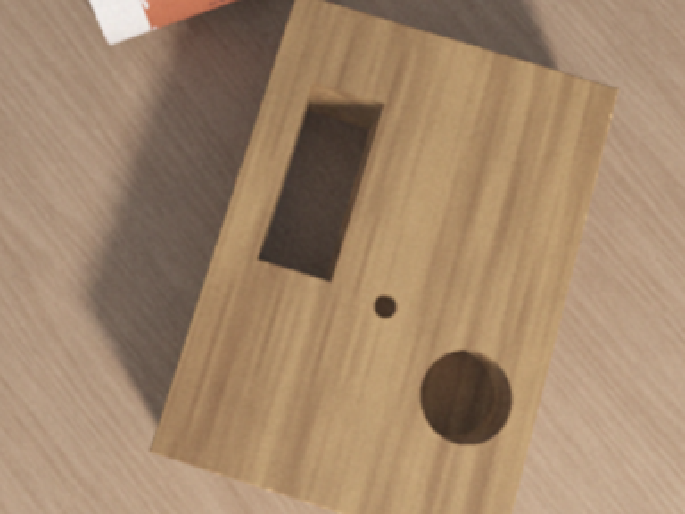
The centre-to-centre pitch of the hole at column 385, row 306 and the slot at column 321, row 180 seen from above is 4cm.
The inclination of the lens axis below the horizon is 83 degrees.
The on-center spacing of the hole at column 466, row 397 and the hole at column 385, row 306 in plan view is 4cm.
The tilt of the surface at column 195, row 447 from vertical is 90 degrees.
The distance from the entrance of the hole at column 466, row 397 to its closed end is 2cm.
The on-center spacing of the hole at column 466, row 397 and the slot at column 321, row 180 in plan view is 8cm.
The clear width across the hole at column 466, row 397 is 3cm.
